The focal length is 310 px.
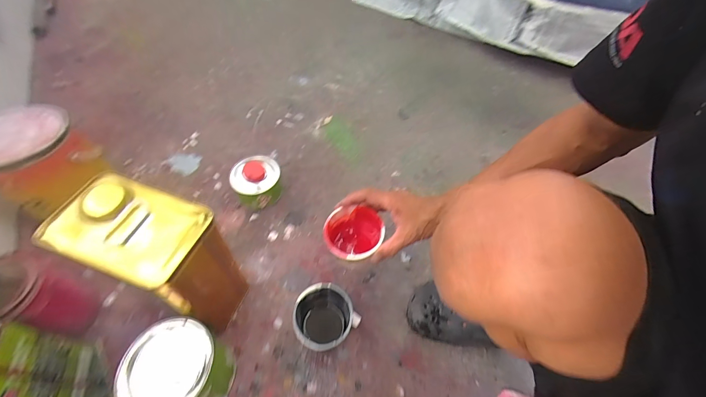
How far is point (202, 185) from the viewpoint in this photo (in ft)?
2.36

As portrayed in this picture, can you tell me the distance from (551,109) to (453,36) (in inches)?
17.63

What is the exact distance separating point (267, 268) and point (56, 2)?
1.44m

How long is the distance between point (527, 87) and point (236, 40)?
99.5 centimetres

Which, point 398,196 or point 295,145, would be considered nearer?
point 398,196

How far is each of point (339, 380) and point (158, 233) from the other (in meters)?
0.36

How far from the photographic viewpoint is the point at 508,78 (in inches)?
40.96

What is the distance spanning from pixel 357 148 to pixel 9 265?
653mm

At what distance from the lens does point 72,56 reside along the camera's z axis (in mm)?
1003

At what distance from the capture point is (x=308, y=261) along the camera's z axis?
0.62m

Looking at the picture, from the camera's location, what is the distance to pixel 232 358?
507mm

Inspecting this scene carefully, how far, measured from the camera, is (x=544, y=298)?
168 millimetres

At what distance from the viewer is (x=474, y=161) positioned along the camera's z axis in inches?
31.81

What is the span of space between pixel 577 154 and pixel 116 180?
0.59 metres

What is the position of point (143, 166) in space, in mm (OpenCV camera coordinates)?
(-504, -76, 738)

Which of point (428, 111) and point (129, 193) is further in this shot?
point (428, 111)

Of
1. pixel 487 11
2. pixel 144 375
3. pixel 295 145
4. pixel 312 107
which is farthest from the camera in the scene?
pixel 487 11

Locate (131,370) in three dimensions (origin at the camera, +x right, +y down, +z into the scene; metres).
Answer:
(-0.273, 0.213, 0.380)

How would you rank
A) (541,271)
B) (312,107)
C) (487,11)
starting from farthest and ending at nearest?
(487,11), (312,107), (541,271)

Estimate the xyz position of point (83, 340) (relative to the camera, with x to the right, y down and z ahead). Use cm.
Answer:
(-43.4, 22.9, 49.7)

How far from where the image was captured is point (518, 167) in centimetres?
42.8

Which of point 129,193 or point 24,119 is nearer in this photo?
point 129,193

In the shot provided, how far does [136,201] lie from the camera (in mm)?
381
